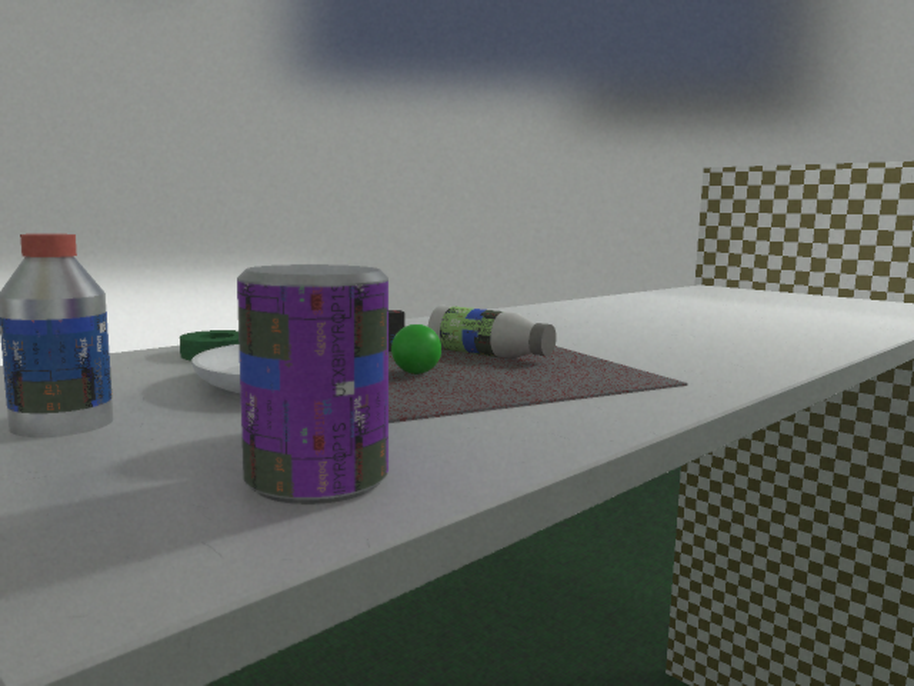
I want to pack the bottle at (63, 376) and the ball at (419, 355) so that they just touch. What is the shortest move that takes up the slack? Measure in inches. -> 9 inches.
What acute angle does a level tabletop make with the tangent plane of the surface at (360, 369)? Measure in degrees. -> 90°.
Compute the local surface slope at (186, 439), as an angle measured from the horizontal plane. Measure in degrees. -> 0°.
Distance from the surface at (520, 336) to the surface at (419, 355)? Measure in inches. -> 5 inches.
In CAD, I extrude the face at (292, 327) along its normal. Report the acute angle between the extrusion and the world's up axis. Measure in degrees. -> 90°.
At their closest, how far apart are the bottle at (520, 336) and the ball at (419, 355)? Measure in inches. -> 3 inches.
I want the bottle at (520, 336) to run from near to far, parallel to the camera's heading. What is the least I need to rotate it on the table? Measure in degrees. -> 56°.
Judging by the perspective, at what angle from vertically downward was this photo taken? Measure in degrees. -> 80°.
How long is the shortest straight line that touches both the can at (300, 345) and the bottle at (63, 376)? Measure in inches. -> 5 inches.
